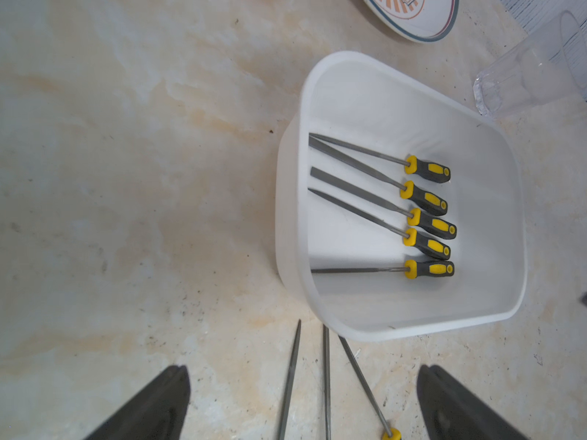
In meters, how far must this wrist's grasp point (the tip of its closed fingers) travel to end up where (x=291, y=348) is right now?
0.096

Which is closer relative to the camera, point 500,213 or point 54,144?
point 54,144

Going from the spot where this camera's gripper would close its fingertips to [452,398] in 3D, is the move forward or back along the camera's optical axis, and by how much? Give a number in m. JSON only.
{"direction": "back", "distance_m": 0.025}

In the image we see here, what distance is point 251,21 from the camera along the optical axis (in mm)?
193

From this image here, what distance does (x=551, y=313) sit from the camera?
15.57 inches

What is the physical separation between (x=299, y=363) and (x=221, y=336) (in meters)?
0.065

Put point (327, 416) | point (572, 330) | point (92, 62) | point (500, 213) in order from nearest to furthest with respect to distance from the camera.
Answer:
point (92, 62), point (327, 416), point (500, 213), point (572, 330)

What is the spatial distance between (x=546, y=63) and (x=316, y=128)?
274 millimetres

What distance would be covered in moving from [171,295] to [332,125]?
0.170 metres

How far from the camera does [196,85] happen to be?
0.555ft

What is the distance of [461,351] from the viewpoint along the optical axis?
0.279 metres

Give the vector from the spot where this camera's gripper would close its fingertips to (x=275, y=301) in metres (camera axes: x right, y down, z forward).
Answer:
(-0.013, 0.003, 0.087)

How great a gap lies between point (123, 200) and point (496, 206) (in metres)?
0.316

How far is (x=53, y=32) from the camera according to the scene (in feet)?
0.448

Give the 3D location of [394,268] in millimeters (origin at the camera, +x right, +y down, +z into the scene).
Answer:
(95, 43, 233)

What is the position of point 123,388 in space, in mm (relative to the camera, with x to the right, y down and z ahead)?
(-94, 88, 133)

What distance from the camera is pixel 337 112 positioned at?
195 millimetres

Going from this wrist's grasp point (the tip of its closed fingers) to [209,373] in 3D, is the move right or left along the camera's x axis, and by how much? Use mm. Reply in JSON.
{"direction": "left", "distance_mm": 53}

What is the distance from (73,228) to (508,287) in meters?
0.335

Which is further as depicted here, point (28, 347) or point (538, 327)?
point (538, 327)

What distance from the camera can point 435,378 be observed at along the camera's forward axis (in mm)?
78

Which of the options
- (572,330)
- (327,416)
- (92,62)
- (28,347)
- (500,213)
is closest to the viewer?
(28,347)

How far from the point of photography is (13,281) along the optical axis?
0.118 metres

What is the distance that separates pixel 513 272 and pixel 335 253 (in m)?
0.170

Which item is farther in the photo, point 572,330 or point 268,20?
point 572,330

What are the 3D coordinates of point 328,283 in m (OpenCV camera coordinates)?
(0.029, 0.049, 0.200)

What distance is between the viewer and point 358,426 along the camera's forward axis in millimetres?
204
